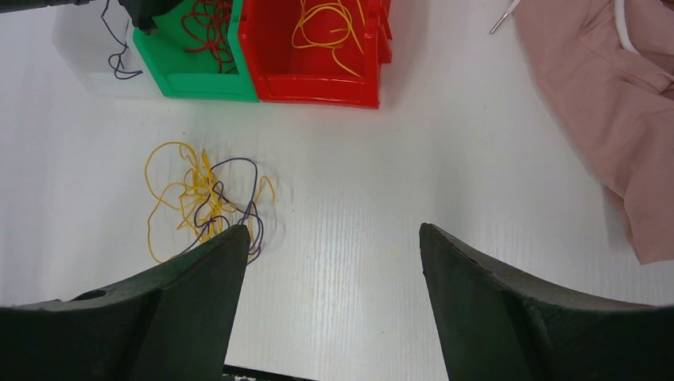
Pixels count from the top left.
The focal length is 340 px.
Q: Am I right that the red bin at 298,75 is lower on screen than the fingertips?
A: No.
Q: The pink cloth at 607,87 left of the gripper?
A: No.
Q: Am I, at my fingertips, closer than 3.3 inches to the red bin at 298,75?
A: No.
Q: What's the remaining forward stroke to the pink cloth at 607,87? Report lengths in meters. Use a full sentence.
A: In the gripper's forward direction, the gap from the tips to the pink cloth at 607,87 measures 0.137 meters.
